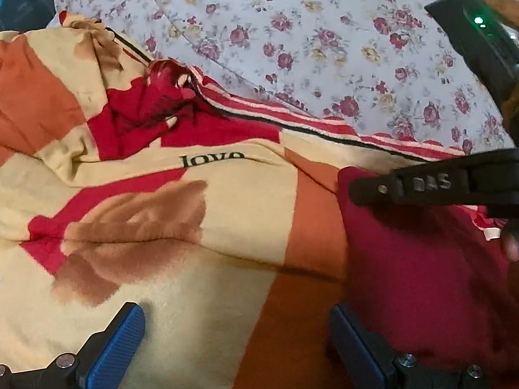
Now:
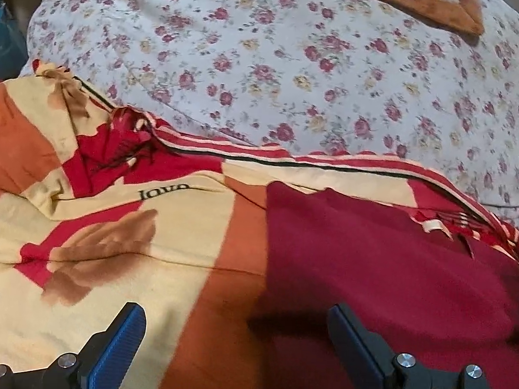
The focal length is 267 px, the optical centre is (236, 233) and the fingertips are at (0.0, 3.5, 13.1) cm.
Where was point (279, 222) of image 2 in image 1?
[353, 210]
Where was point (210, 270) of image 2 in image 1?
[277, 268]
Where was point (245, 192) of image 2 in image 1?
[309, 170]
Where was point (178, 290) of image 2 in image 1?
[237, 294]
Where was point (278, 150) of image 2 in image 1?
[342, 126]
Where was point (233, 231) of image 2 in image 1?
[299, 217]
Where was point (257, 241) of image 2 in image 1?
[328, 232]
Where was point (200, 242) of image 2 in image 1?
[261, 229]
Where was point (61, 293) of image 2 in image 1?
[77, 285]
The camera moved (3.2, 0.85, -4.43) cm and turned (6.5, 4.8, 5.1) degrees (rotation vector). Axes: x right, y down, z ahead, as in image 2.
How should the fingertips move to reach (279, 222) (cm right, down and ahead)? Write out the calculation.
Match in image 1: (353, 210)
Lens distortion: too large to triangulate
Depth by eye ≈ 20.8 cm
Right of the camera = (x − centre x) × depth / focal length = (279 − 236) × 20.8 / 267 = 3.3 cm
Down from the camera = (y − centre y) × depth / focal length = (222 − 233) × 20.8 / 267 = -0.9 cm
From the fingertips = (right, down, depth) − fingertips = (3.3, -0.9, 20.8) − (0.0, 3.5, 13.1) = (3.3, -4.4, 7.7) cm
Would the fingertips close on that exact spot? no
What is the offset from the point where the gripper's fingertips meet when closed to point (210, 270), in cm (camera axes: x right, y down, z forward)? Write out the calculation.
Match in image 1: (277, 268)
Lens distortion: small
Without the rotation = (277, 268) rotated by (-6.5, -4.8, -5.1) degrees = (259, 296)
Disparity in x = 259 − 210 = 49 px
Pixels from centre = 259 − 236 = 23 px
Depth = (focal length × move right − pixels from centre × move ahead) / disparity = (267 × 3.2 − 23 × (-4.43)) / 49 = (854.4 − (-101.89)) / 49 = 956.29 / 49 = 19.5 cm
Right of the camera = (x − centre x) × depth / focal length = (210 − 236) × 19.5 / 267 = -1.9 cm
Down from the camera = (y − centre y) × depth / focal length = (270 − 233) × 19.5 / 267 = 2.7 cm
From the fingertips = (right, down, depth) − fingertips = (-1.9, 2.7, 19.5) − (0.0, 3.5, 13.1) = (-1.9, -0.8, 6.4) cm
Would the fingertips close on that exact spot? no
